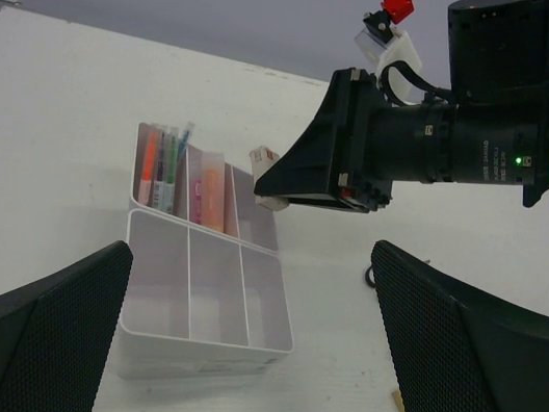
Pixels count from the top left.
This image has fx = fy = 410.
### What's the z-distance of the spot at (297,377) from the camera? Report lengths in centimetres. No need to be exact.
41 centimetres

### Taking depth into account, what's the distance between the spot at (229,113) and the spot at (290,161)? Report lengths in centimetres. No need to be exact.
30 centimetres

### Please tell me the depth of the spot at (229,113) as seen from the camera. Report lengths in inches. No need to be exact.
24 inches

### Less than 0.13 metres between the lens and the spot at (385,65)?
no

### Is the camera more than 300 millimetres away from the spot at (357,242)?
yes

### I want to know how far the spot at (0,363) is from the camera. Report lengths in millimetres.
78 millimetres

